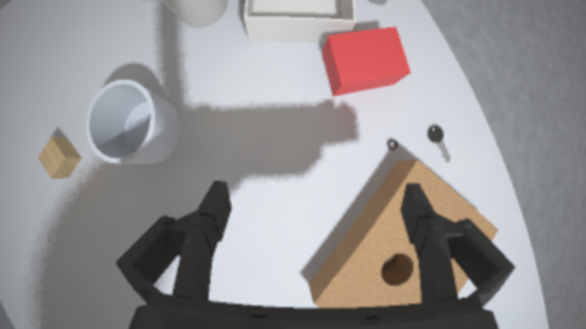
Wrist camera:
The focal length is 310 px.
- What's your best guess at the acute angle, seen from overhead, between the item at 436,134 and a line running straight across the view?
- 54 degrees
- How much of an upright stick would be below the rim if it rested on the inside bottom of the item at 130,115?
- 61 millimeters
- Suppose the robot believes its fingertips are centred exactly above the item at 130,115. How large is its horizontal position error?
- 152 millimeters
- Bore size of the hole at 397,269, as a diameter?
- 30 millimeters
